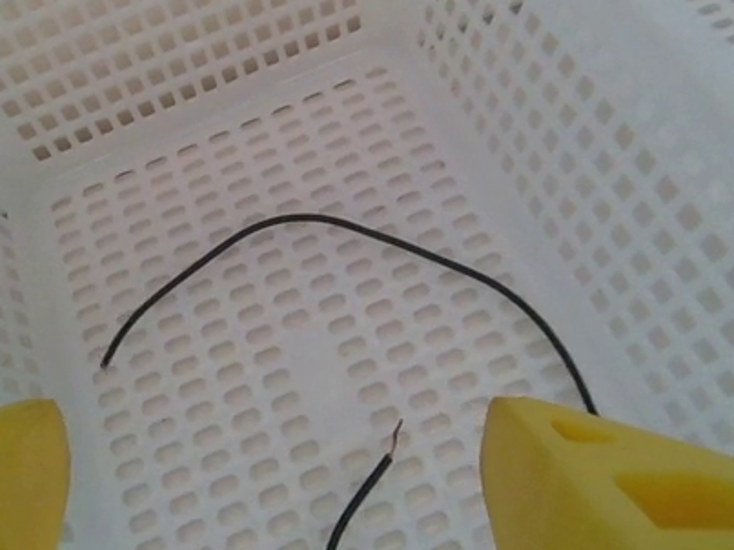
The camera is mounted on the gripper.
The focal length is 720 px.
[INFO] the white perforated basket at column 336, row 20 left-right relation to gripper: right
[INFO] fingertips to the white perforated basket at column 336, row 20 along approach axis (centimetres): 25.7
